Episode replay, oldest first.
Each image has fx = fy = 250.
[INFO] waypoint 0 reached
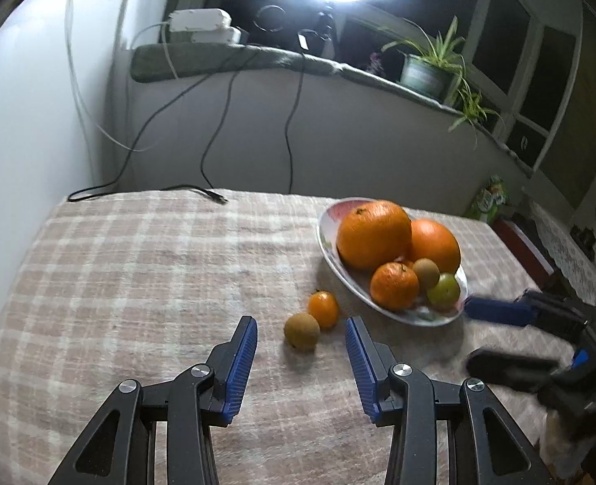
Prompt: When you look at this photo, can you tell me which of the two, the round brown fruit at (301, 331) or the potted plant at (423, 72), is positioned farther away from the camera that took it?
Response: potted plant

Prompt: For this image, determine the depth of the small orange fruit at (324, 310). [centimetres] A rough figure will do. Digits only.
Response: 19

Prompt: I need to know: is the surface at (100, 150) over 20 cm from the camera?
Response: yes

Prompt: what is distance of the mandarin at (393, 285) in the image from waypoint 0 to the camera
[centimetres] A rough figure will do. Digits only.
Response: 18

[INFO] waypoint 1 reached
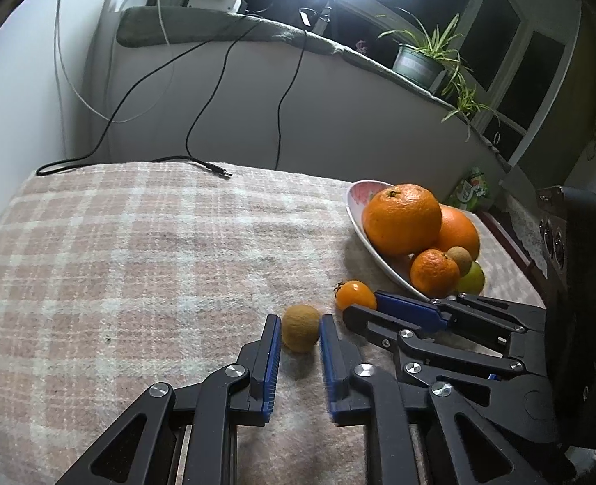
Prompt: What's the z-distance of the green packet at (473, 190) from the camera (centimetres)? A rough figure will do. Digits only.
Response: 80

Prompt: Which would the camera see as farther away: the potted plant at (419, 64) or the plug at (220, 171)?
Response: potted plant

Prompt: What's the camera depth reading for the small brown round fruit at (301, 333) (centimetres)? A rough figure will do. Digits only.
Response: 12

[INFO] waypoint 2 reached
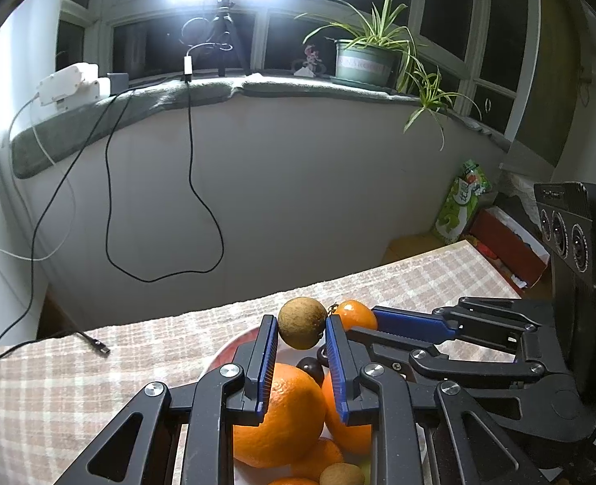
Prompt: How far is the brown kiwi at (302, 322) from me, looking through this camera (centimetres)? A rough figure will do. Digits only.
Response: 11

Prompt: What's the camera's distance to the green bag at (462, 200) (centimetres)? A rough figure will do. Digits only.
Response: 71

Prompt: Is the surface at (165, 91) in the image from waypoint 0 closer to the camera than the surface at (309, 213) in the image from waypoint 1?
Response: no

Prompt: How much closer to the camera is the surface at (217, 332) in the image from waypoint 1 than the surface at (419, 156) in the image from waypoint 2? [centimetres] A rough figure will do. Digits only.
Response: 47

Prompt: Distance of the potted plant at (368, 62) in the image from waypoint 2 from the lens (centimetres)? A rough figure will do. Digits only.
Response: 44

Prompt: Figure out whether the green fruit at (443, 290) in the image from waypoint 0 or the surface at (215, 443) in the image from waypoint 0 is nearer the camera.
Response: surface at (215, 443) in the image from waypoint 0

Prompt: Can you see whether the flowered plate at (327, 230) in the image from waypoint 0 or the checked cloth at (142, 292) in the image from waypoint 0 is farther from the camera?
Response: flowered plate

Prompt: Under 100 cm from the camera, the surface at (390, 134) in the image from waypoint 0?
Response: yes

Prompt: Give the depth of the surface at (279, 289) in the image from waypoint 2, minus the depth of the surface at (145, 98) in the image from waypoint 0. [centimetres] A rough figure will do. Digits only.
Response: 31

